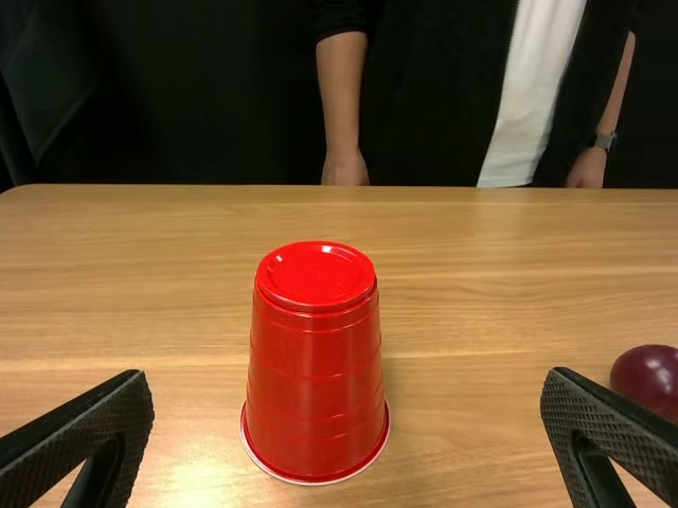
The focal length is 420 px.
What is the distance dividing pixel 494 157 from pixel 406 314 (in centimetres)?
40.7

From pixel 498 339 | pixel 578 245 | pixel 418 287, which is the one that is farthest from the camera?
pixel 578 245

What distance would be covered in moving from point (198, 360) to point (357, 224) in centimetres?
26.6

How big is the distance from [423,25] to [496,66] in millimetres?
119

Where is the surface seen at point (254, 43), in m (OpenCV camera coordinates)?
(-0.131, -0.310, 0.612)

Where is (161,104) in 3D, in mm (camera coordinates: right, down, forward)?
(-275, -225, 624)

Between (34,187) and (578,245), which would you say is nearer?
(578,245)

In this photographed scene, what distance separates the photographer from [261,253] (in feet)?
1.452

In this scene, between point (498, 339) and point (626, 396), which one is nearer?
point (626, 396)

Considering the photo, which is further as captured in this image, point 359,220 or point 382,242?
point 359,220

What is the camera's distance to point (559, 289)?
40.7 centimetres

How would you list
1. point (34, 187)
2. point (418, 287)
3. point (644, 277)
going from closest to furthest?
point (418, 287) → point (644, 277) → point (34, 187)

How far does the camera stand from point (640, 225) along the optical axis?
1.779 feet

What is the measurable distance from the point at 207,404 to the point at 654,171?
99.7cm

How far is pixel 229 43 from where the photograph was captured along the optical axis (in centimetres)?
60.5

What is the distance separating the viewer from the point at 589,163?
70.8 cm

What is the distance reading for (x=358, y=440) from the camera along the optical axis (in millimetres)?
231

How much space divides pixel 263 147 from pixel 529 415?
565 millimetres

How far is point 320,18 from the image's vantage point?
0.609 m

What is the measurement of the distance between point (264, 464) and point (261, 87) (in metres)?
0.561

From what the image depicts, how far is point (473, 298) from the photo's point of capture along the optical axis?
0.389m

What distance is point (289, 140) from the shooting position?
695mm

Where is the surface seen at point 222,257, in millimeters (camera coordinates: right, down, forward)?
(-125, 6, 433)
